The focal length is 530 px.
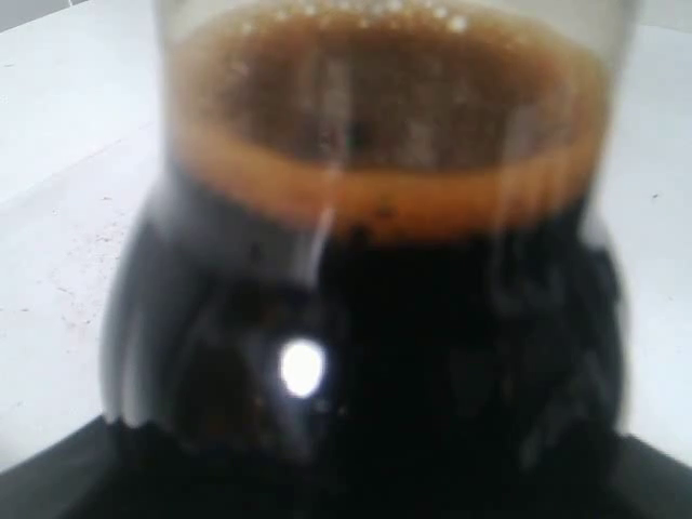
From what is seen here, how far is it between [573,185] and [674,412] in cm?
16.3

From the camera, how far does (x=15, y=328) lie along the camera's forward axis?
0.258m

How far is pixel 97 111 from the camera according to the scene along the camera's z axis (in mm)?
405

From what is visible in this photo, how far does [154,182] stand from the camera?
340 millimetres

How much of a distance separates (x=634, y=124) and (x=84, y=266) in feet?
1.307

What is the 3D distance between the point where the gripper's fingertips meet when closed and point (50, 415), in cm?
17.0

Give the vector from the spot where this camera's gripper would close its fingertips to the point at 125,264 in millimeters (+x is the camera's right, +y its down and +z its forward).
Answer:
(-119, -16, 168)

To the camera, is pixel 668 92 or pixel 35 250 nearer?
pixel 35 250

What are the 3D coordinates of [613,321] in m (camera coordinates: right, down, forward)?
(0.135, 0.043, 0.270)

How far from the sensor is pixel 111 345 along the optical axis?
0.250 m

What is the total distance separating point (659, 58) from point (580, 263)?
12.64 inches

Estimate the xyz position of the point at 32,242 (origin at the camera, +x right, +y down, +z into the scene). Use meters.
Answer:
(-0.174, 0.004, 0.301)

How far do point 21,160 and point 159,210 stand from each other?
118 mm

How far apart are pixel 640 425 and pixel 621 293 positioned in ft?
0.259

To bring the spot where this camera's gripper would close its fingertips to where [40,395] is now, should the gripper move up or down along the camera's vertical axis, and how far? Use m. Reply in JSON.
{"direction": "down", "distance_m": 0.037}

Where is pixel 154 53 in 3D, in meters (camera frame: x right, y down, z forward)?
(-0.172, -0.165, 0.487)

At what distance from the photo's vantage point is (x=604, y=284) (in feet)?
0.950

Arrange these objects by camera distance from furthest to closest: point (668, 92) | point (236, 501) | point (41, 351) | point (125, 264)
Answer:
point (668, 92), point (125, 264), point (41, 351), point (236, 501)

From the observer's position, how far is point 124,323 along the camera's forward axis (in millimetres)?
259

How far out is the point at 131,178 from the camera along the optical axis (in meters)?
0.344

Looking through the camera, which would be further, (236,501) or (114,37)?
(114,37)

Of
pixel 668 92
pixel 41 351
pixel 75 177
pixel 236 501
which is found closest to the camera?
pixel 236 501

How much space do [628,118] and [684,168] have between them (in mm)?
69

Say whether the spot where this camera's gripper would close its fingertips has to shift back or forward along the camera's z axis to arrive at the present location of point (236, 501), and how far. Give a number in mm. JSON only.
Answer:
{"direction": "back", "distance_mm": 58}

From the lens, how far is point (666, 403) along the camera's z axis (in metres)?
0.234

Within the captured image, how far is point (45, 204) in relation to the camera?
325 millimetres

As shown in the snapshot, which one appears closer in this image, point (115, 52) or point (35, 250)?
point (35, 250)
